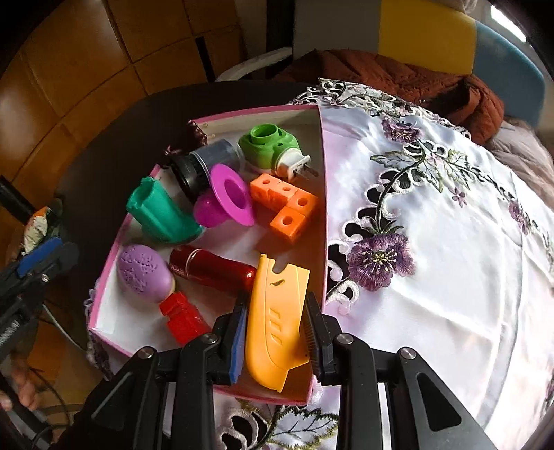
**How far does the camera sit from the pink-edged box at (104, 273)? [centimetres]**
It's roughly 14.7 centimetres from the lens.

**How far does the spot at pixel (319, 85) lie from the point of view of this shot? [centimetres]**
About 30.8 centimetres.

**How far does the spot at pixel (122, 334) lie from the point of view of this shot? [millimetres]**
Around 147 millimetres.

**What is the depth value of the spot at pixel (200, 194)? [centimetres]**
It's 17.7 centimetres away.

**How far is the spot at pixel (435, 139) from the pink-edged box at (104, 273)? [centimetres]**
44.0 centimetres or so.

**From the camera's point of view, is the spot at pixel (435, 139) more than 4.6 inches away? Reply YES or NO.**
YES

